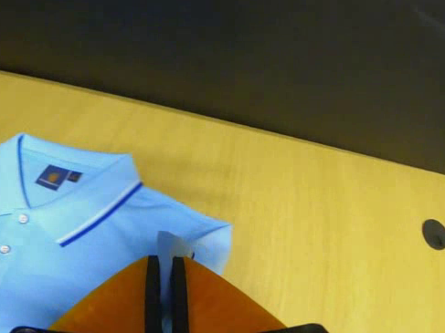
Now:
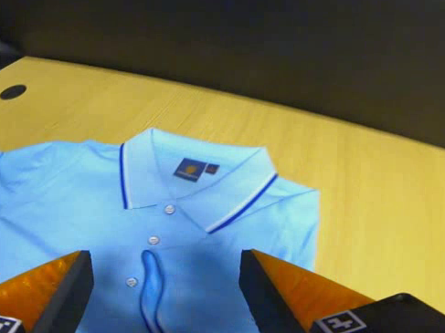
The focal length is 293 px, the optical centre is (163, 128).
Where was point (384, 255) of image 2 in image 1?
[269, 274]
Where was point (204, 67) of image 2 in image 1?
[82, 68]
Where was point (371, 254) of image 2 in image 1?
[252, 272]
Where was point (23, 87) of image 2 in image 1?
out of view
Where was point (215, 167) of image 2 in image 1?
[77, 175]
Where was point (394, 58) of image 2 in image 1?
[283, 53]
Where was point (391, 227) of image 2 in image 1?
[281, 242]
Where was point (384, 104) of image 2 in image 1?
[277, 104]
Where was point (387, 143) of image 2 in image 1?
[285, 147]
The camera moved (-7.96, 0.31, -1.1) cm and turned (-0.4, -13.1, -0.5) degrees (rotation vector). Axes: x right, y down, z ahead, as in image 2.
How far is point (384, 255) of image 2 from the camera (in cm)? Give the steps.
In image 1: (269, 274)
Lens distortion: too large to triangulate
Depth: about 20.4 cm
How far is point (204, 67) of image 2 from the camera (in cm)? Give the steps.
In image 1: (82, 68)
Lens distortion: too large to triangulate
Depth: about 41.5 cm
